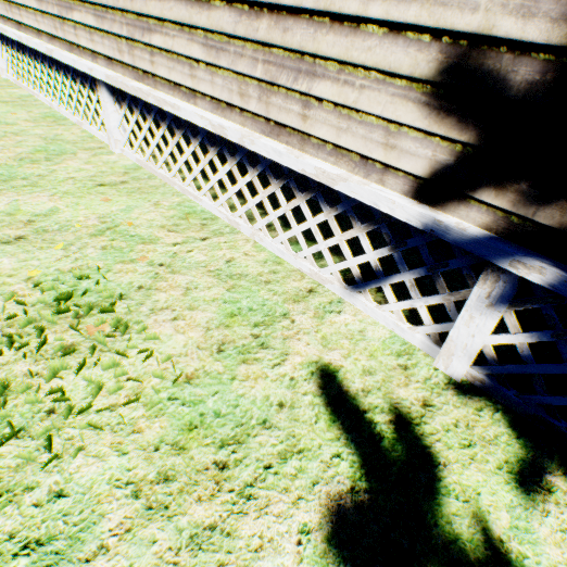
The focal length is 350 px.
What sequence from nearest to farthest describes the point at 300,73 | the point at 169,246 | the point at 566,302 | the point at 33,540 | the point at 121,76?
1. the point at 33,540
2. the point at 566,302
3. the point at 300,73
4. the point at 169,246
5. the point at 121,76

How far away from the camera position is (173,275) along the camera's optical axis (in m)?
3.00

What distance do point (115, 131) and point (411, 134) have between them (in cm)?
429

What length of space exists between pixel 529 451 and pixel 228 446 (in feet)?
5.78

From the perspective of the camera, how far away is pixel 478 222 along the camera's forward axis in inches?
72.9

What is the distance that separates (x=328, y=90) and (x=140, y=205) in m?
2.53

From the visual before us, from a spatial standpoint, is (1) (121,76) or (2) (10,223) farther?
(1) (121,76)

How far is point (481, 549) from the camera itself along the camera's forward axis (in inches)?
66.3

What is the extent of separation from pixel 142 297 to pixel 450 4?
8.73 ft

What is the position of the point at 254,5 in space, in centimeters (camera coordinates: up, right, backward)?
(192, -20, -228)

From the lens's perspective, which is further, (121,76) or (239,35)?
(121,76)

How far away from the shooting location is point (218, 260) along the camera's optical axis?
3219 mm

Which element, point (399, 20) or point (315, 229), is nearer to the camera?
point (399, 20)

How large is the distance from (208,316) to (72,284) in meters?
1.08

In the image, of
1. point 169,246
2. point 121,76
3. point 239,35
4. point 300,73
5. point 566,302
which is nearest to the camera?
point 566,302

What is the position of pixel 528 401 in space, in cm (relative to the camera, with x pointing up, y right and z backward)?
(-74, 156, -218)

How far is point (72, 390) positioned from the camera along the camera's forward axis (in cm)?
214

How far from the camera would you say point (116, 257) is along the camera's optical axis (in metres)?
3.11

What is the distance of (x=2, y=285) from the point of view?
274 centimetres

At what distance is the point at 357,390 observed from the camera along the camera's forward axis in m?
2.29

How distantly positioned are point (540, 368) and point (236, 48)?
3.03m

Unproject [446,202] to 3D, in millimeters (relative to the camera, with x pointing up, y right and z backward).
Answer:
(471, 947, -1930)

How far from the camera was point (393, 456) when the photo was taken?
1981 mm
